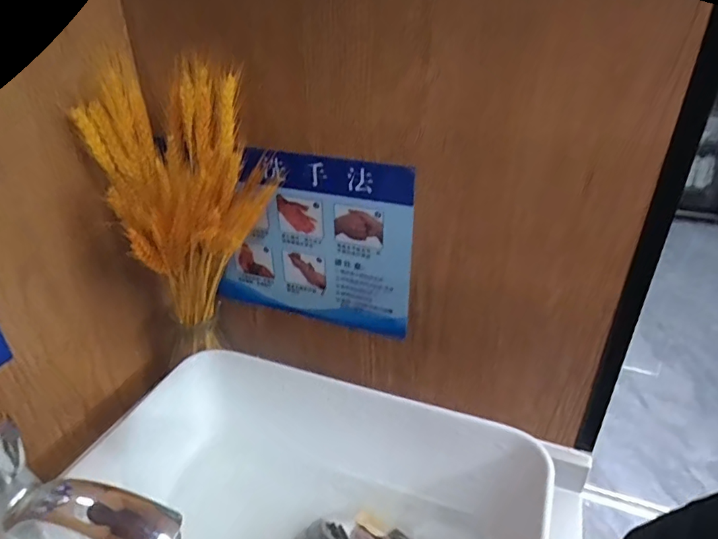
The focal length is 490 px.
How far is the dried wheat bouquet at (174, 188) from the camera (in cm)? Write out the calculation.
Edges: (99, 79), (219, 343)
Real size ≈ 29.0 cm
Size in pixels = sqrt((219 - 99)^2 + (343 - 79)^2) = 290 px
Depth = focal length * real size / size in pixels = 490 * 29.0 / 290 = 49.0 cm
